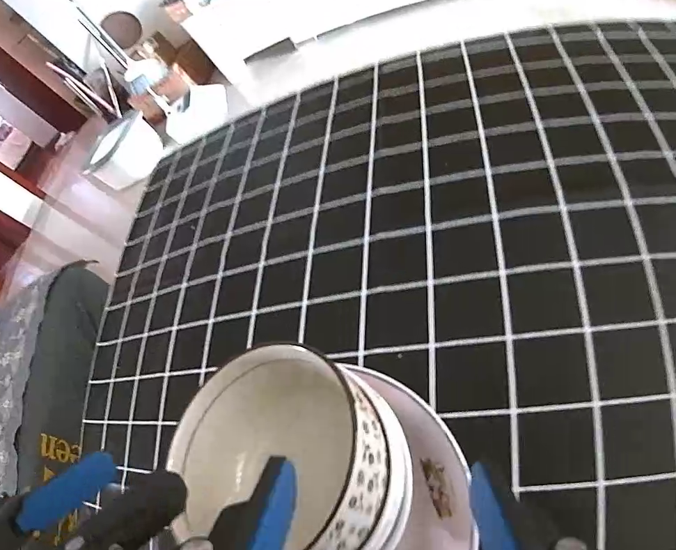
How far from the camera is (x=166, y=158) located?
0.603 metres

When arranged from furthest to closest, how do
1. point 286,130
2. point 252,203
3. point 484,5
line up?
1. point 484,5
2. point 286,130
3. point 252,203

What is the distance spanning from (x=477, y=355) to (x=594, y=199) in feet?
0.487

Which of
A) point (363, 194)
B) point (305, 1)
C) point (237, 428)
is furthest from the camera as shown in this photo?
point (305, 1)

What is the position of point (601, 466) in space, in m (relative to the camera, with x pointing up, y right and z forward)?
(-0.102, 0.148, 0.187)

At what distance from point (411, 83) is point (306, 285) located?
249 mm

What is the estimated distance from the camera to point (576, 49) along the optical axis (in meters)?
0.350

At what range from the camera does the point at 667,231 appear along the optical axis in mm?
230

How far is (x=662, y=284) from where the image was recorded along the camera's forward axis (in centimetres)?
21.7

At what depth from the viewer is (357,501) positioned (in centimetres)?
14.3

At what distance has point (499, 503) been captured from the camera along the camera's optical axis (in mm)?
81

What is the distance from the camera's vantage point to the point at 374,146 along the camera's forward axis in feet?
1.290

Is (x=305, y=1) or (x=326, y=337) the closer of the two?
(x=326, y=337)

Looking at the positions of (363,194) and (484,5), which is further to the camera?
(484,5)

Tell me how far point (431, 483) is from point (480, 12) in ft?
4.946

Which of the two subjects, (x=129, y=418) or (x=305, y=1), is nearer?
(x=129, y=418)

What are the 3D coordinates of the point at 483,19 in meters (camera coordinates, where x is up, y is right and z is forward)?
(0.883, 0.446, 1.185)

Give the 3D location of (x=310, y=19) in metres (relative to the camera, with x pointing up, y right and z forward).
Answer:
(1.004, -0.131, 1.445)

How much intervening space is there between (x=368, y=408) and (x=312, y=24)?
1.673 meters

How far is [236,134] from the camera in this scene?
53.0 cm

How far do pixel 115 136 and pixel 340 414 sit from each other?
1784mm

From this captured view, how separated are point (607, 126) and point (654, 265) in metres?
0.138

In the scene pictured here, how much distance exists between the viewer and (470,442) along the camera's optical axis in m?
0.230
